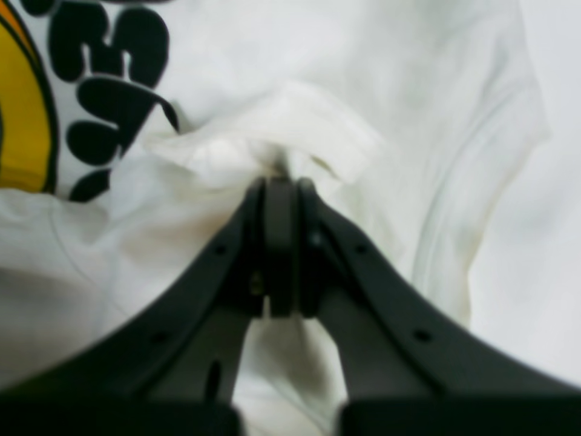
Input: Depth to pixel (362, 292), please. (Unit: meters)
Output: approximately 0.072 m
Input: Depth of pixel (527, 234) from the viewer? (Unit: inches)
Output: approximately 6.7 in
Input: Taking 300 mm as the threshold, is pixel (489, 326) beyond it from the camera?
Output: no
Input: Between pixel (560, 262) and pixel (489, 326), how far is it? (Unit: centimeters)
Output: approximately 4.9 cm
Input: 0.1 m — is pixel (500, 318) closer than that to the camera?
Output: no
